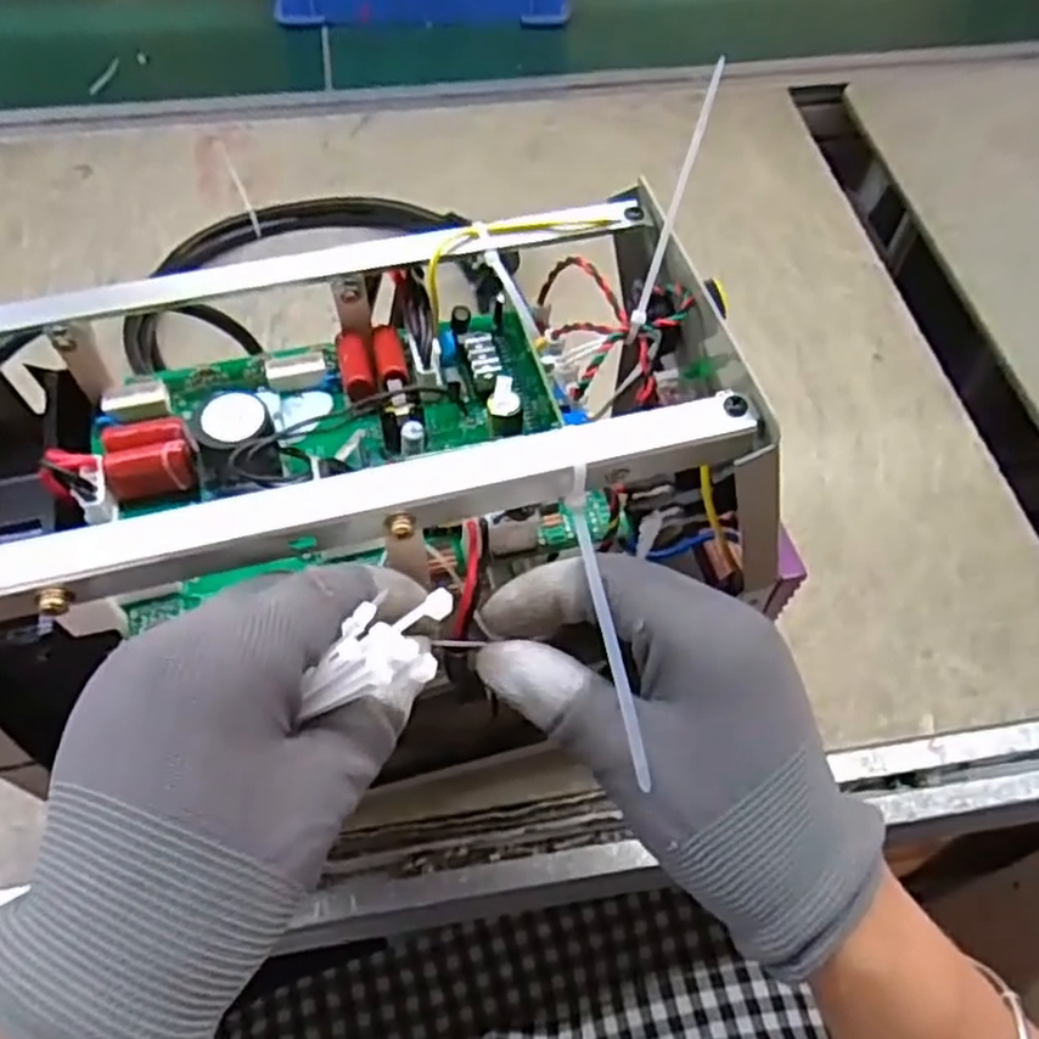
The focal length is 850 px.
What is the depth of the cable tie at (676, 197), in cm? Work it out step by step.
Endpoints: (721, 54), (631, 338)
Real size ≈ 10.3 cm
Size in the image = sqrt((721 - 631)^2 + (338 - 54)^2) = 298 px
Depth = focal length * real size / size in the image = 850 * 10.3 / 298 = 29.4 cm
